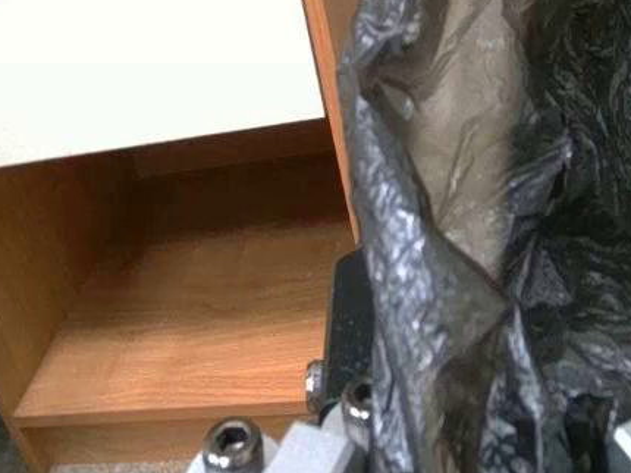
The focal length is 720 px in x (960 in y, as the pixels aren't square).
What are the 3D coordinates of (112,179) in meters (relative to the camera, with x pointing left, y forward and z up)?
(0.221, 0.812, 0.048)

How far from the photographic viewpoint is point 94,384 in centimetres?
66.0

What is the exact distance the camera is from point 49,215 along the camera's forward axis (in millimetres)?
709

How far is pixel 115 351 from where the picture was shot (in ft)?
2.23

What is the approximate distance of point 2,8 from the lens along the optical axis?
1.510 ft

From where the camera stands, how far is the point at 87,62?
466mm

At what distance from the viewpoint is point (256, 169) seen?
81.5cm

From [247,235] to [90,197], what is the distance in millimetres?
171

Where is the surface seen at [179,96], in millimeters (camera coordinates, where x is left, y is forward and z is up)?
(85, 463, 67)

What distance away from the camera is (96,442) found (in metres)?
0.67

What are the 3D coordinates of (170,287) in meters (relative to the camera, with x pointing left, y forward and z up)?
(0.138, 0.717, -0.036)

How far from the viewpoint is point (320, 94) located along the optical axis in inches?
17.36

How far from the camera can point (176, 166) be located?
33.39 inches
